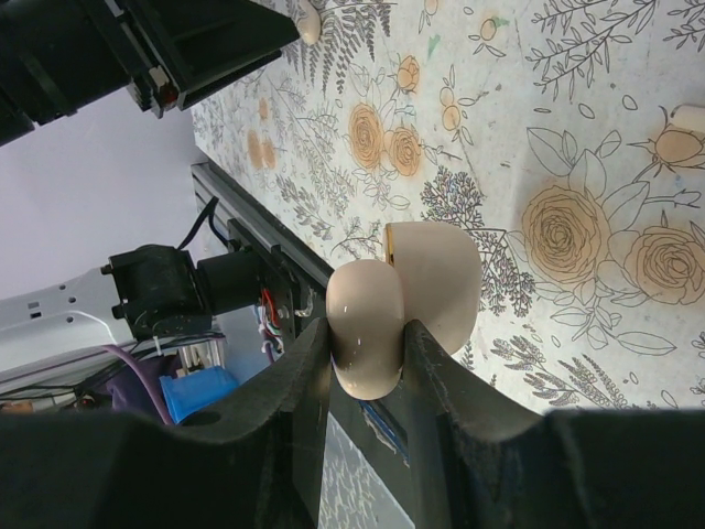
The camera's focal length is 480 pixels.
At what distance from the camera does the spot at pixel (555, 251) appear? 188 mm
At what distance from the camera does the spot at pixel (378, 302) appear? 128 mm
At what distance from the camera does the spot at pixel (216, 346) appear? 974 mm
